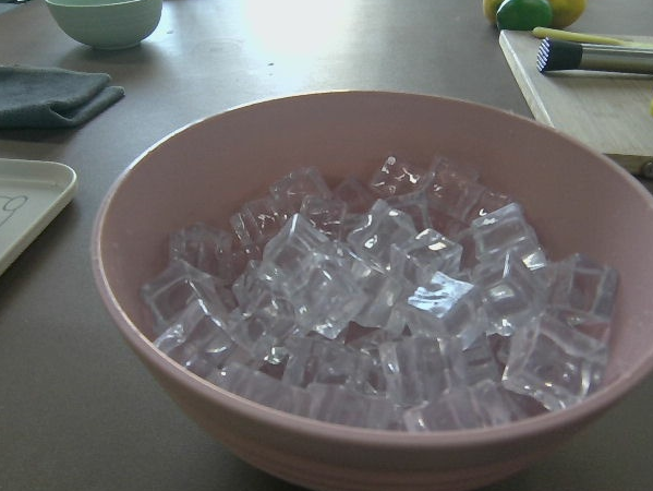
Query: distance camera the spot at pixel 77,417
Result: 22.1 cm
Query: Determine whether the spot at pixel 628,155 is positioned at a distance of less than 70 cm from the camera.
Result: yes
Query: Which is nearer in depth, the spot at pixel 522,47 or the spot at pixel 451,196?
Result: the spot at pixel 451,196
